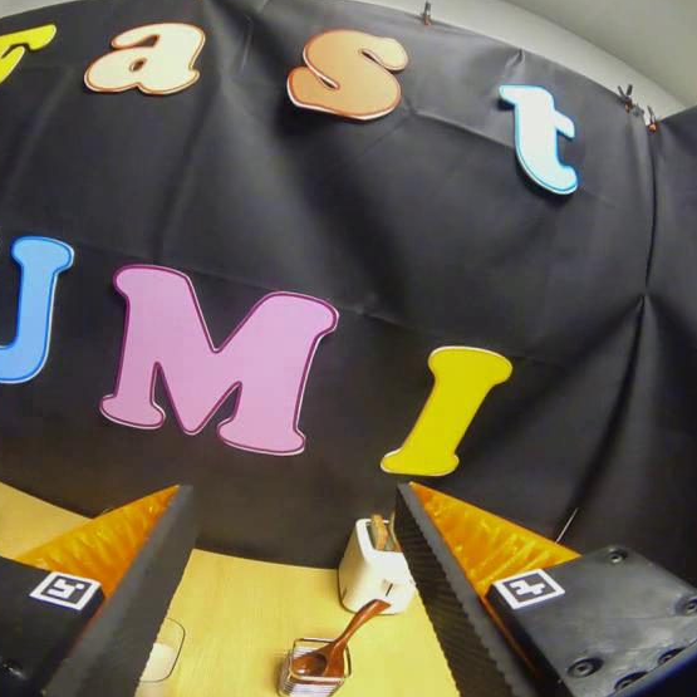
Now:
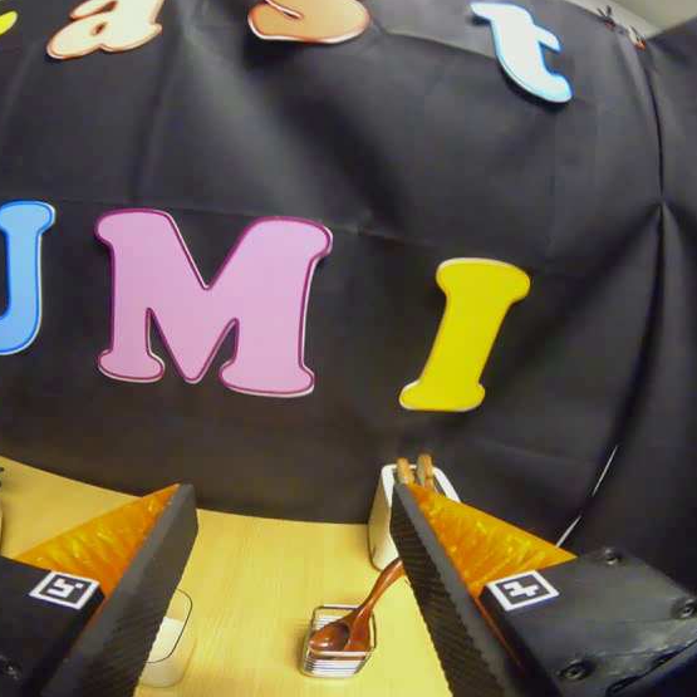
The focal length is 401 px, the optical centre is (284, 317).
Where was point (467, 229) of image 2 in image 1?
[462, 318]
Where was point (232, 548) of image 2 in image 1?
[212, 584]
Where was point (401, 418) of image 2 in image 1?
[379, 480]
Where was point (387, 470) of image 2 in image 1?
[361, 523]
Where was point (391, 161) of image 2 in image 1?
[402, 247]
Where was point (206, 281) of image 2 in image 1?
[216, 345]
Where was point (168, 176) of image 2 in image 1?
[191, 237]
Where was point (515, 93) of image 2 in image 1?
[525, 185]
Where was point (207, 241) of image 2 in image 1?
[221, 307]
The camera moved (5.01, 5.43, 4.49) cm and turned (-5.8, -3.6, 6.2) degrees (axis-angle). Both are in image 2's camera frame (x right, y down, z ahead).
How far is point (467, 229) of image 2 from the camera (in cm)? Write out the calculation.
In image 1: (462, 318)
Lens distortion: too large to triangulate
Depth by eye ≈ 56.8 cm
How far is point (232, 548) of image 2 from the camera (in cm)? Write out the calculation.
In image 1: (212, 584)
Lens distortion: too large to triangulate
Depth by eye ≈ 60.6 cm
